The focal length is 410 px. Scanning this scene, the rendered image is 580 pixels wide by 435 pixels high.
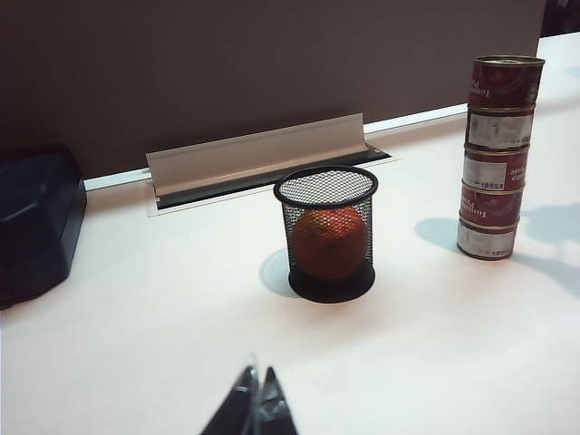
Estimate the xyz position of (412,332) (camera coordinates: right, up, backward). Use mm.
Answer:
(90, -89, -324)

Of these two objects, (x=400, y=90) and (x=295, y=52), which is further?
(x=400, y=90)

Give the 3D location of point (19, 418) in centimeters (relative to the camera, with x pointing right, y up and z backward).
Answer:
(-19.6, -14.0, -28.8)

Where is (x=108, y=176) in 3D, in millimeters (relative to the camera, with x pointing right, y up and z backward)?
(-305, 68, -664)

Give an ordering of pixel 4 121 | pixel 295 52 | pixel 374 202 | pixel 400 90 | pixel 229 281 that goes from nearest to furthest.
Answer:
pixel 229 281, pixel 374 202, pixel 4 121, pixel 295 52, pixel 400 90

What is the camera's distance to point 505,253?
1.295 feet

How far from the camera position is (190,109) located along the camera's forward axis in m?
0.654

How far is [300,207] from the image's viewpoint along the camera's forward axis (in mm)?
331

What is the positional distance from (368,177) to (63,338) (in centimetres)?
30.1

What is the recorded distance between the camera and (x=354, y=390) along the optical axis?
0.282 metres

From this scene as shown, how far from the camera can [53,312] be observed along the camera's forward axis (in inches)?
15.48

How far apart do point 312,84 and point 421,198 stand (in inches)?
11.85

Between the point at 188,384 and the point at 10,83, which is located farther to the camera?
the point at 10,83

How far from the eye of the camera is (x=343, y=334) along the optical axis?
330 millimetres

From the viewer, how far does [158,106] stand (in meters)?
0.636

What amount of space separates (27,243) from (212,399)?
0.823ft

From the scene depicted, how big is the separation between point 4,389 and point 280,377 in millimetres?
212

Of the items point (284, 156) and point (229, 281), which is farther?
point (284, 156)

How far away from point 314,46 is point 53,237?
19.06 inches

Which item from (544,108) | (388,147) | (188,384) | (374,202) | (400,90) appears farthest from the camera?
(544,108)

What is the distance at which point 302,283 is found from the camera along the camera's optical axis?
1.236 ft

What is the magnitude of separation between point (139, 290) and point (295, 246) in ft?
0.561

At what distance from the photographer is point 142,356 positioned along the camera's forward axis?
33.0 centimetres
